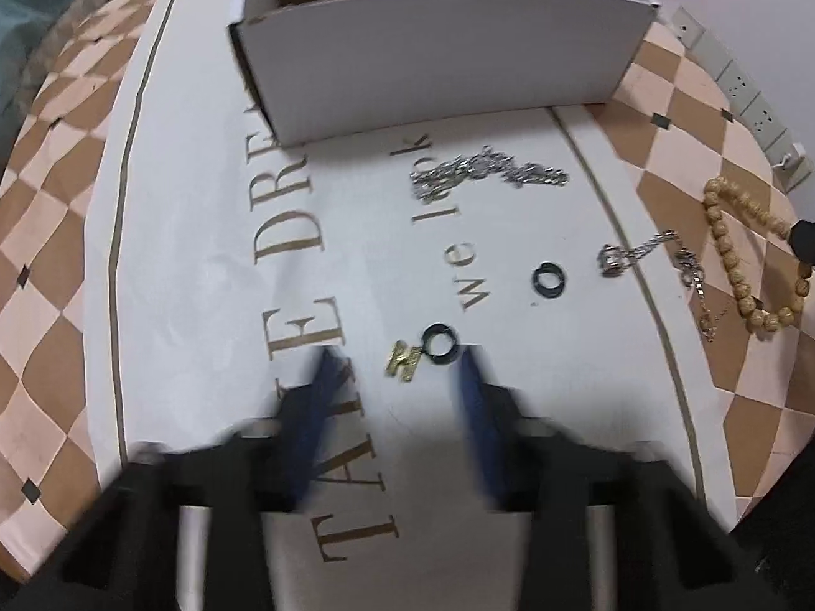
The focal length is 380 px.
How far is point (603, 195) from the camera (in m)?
0.155
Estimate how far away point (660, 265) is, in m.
0.141
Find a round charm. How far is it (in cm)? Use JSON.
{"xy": [438, 328], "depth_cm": 13.2}
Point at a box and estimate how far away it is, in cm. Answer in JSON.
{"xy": [397, 17], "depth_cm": 11.2}
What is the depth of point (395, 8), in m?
0.109
